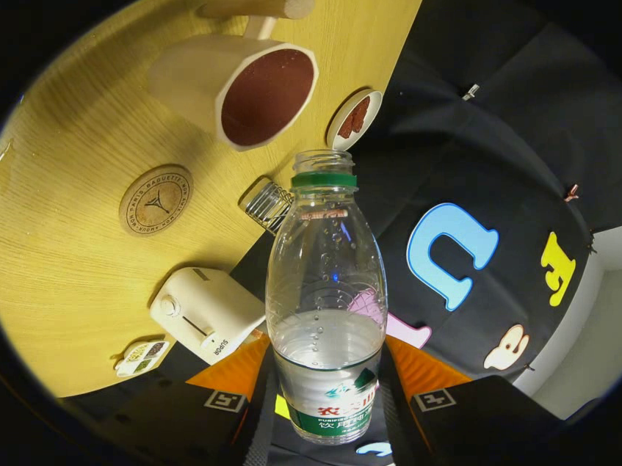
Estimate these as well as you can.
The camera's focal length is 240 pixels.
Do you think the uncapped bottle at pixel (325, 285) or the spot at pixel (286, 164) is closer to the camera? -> The uncapped bottle at pixel (325, 285).
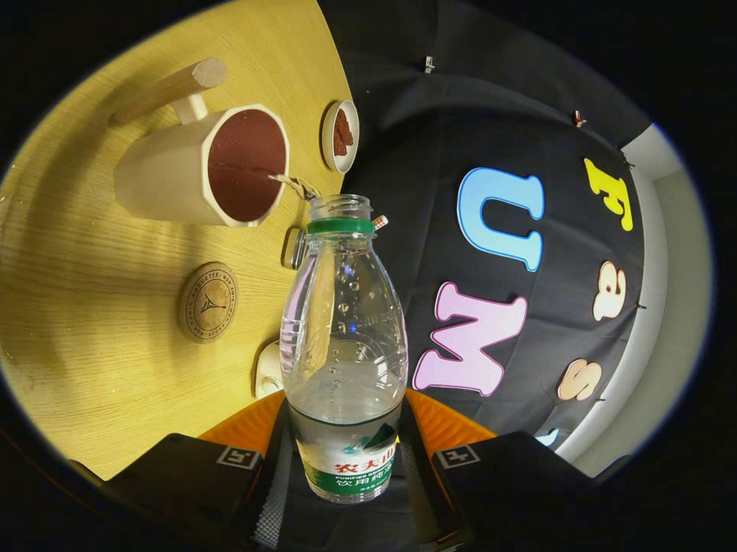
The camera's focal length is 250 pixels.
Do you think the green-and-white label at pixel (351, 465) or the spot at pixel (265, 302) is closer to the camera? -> The green-and-white label at pixel (351, 465).
